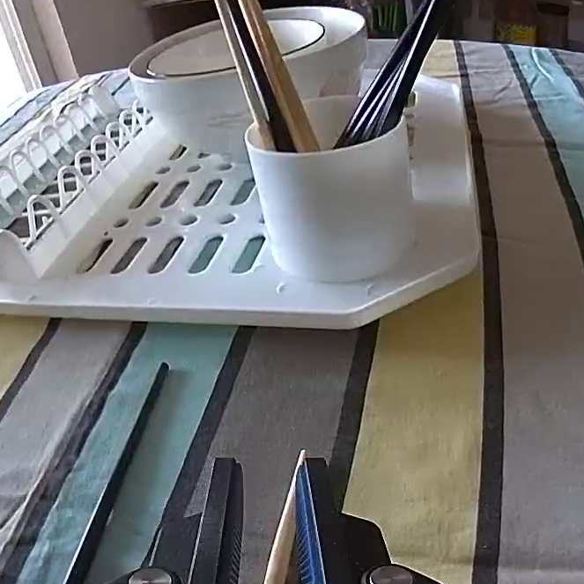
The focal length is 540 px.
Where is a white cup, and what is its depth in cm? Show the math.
Pixel: (338, 211)
Edges: (261, 207), (412, 199)
Size in pixels = √((412 − 261)² + (207 − 199)²) = 151 px
Real size ≈ 6.1 cm
Depth = focal length × real size / size in pixels = 540 × 6.1 / 151 = 21.8 cm
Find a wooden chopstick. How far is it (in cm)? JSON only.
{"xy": [279, 77], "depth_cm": 22.3}
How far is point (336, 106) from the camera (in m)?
0.228
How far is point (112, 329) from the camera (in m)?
0.245
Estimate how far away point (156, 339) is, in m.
0.235
